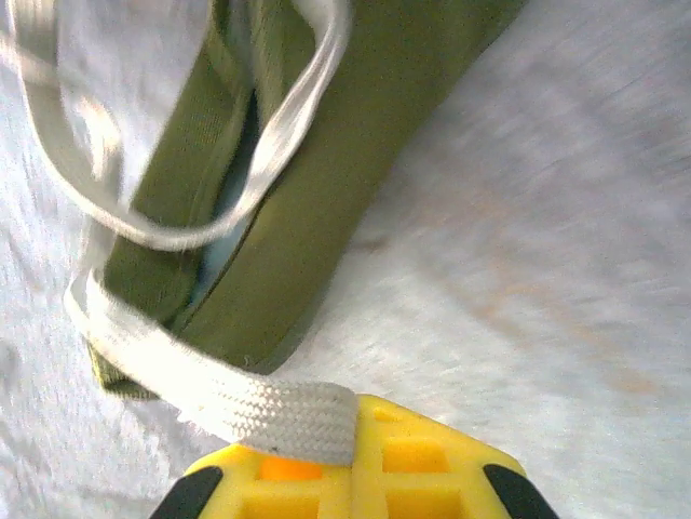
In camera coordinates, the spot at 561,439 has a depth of 0.140 m.
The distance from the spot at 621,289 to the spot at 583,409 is 0.042 m.
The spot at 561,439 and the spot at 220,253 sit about 0.128 m from each other.
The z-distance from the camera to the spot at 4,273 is 0.199 m.
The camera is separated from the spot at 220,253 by 0.134 m.
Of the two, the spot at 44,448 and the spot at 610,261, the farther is the spot at 44,448.
